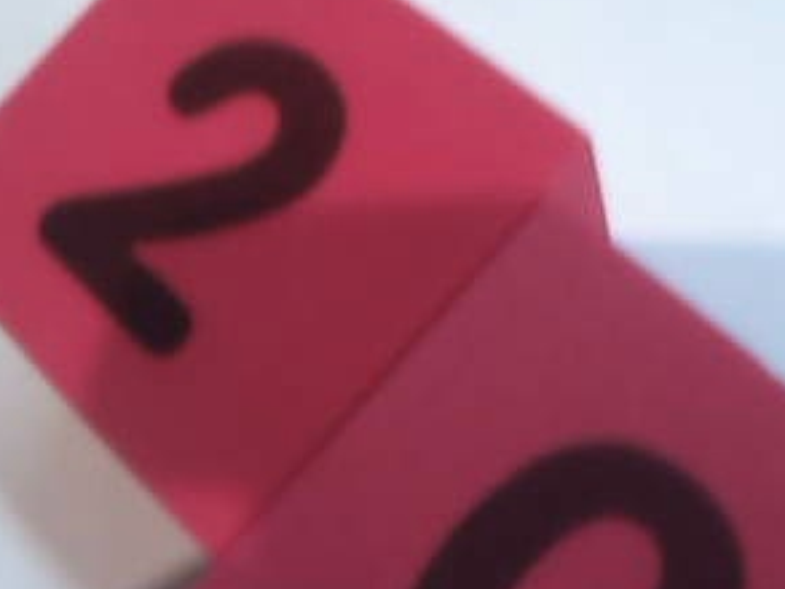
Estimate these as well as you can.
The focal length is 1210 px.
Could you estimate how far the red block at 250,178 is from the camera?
~113 millimeters
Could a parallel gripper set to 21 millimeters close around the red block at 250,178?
No
